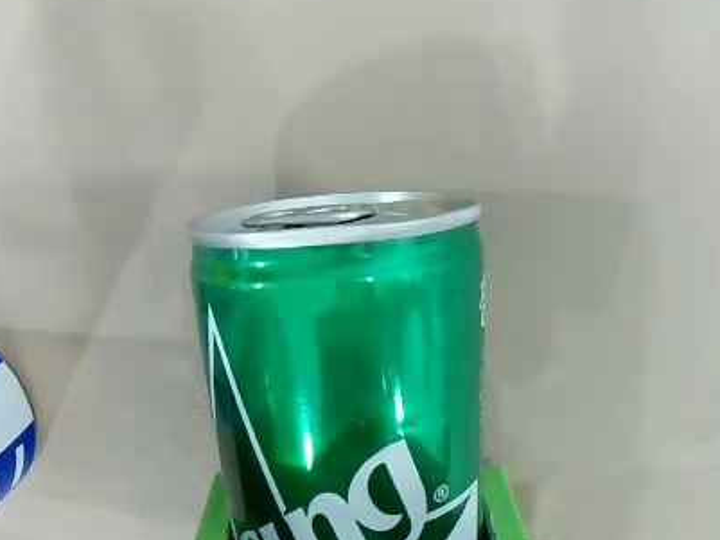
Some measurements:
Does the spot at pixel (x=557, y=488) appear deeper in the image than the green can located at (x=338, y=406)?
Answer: Yep.
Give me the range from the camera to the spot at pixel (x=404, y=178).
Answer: 13.8 cm.
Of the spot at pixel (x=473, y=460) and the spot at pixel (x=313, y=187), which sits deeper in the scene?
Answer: The spot at pixel (x=313, y=187).
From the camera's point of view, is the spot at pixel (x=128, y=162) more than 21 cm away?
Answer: Nope.
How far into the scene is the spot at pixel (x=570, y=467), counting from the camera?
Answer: 14.8 cm.
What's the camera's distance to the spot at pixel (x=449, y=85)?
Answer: 13.2 cm.
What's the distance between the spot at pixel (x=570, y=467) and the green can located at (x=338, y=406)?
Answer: 7.9 cm.
